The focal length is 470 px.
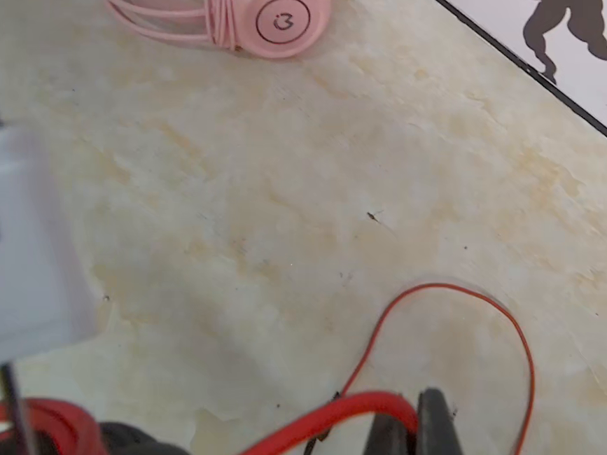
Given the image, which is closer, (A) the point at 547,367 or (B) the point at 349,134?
(A) the point at 547,367

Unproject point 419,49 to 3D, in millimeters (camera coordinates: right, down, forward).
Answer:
(135, -197, 519)

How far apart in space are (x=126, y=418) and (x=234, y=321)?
0.268ft

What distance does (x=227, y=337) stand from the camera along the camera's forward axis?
37.9 centimetres

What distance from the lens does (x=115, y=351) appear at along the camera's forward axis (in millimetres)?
370

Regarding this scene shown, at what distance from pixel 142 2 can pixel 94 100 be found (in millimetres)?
93

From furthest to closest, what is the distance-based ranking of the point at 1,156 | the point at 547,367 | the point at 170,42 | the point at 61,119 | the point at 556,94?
the point at 556,94 → the point at 170,42 → the point at 61,119 → the point at 547,367 → the point at 1,156

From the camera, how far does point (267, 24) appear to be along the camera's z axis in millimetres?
435

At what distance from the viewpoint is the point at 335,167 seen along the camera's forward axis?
0.444 metres

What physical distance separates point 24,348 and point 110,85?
410mm

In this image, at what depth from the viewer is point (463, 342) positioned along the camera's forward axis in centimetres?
39.4

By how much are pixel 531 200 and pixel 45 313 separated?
466mm

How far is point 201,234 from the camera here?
40.6 centimetres

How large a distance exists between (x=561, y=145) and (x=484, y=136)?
10.0 centimetres

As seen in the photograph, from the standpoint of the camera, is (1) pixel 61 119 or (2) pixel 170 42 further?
(2) pixel 170 42

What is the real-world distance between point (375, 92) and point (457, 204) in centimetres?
14.2

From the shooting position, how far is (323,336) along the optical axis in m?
0.385

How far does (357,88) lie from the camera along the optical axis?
0.484 meters

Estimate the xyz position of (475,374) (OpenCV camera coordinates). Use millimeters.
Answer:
(142, 112, 385)

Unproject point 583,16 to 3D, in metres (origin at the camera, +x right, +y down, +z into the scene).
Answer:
(0.335, -0.237, 0.484)

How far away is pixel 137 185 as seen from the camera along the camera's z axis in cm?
41.7

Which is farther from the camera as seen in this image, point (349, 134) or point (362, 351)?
point (349, 134)

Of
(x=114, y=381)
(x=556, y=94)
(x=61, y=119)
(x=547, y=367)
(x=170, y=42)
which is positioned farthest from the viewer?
(x=556, y=94)
